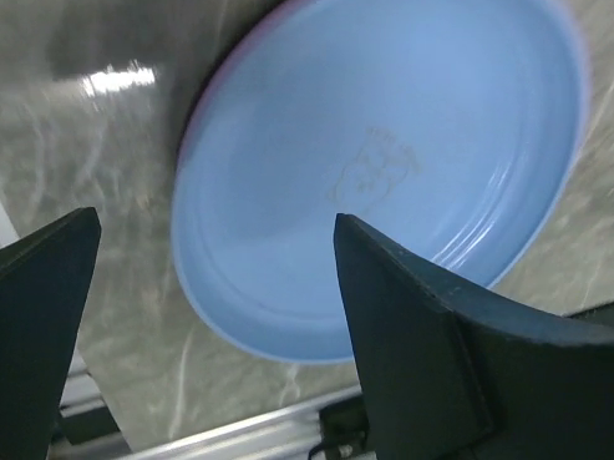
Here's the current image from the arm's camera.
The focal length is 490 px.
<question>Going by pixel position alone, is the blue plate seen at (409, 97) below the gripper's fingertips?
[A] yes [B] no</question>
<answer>B</answer>
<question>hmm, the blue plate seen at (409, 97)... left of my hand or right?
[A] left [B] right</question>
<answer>B</answer>
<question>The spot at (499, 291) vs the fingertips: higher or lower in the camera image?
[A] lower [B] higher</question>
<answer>A</answer>
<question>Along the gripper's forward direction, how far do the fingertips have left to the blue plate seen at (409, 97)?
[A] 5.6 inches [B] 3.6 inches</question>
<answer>B</answer>
